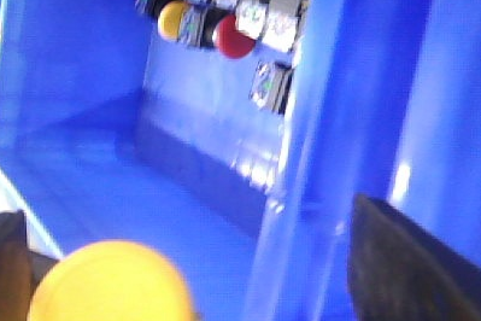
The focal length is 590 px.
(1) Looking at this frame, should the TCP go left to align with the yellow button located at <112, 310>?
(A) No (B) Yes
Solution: (B) Yes
